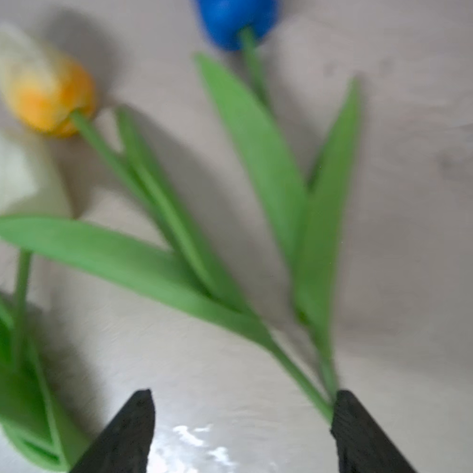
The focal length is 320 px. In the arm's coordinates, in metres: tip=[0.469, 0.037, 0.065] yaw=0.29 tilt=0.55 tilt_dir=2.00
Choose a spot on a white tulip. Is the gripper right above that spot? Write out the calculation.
White tulip: pixel (14, 183)
Going straight down, the gripper lands at: (248, 363)
Error right in the picture ≈ -0.087 m
Error up in the picture ≈ 0.070 m
Picture right, in the arm's axes = (cos(yaw), sin(yaw)) = (cos(0.29), sin(0.29)) = (0.958, 0.286)
Picture up, in the arm's axes = (-sin(yaw), cos(yaw)) = (-0.286, 0.958)
Move = error right × picture right + error up × picture up = -0.087 × (0.958, 0.286) + 0.070 × (-0.286, 0.958) = (-0.103, 0.042) m
New position = tip + move = (0.469, 0.037) + (-0.103, 0.042) = (0.366, 0.079) m
Length of the move = √((-0.103)² + 0.042²) = 0.111 m
Lined up (within 0.02 m)? 0.111 ≥ 0.02, so no
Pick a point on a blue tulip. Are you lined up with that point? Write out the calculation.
Blue tulip: pixel (231, 1)
Going straight down, the gripper lands at: (248, 363)
Error right in the picture ≈ -0.004 m
Error up in the picture ≈ 0.134 m
Picture right, in the arm's axes = (cos(yaw), sin(yaw)) = (cos(0.29), sin(0.29)) = (0.958, 0.286)
Picture up, in the arm's axes = (-sin(yaw), cos(yaw)) = (-0.286, 0.958)
Move = error right × picture right + error up × picture up = -0.004 × (0.958, 0.286) + 0.134 × (-0.286, 0.958) = (-0.042, 0.127) m
New position = tip + move = (0.469, 0.037) + (-0.042, 0.127) = (0.427, 0.164) m
Length of the move = √((-0.042)² + 0.127²) = 0.134 m
Lined up (within 0.02 m)? 0.134 ≥ 0.02, so no
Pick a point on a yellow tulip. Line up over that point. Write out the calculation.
Yellow tulip: pixel (44, 90)
Going straight down, the gripper lands at: (248, 363)
Error right in the picture ≈ -0.077 m
Error up in the picture ≈ 0.104 m
Picture right, in the arm's axes = (cos(yaw), sin(yaw)) = (cos(0.29), sin(0.29)) = (0.958, 0.286)
Picture up, in the arm's axes = (-sin(yaw), cos(yaw)) = (-0.286, 0.958)
Move = error right × picture right + error up × picture up = -0.077 × (0.958, 0.286) + 0.104 × (-0.286, 0.958) = (-0.104, 0.078) m
New position = tip + move = (0.469, 0.037) + (-0.104, 0.078) = (0.365, 0.115) m
Length of the move = √((-0.104)² + 0.078²) = 0.130 m
Already lined up (within 0.02 m)? 0.130 ≥ 0.02, so no
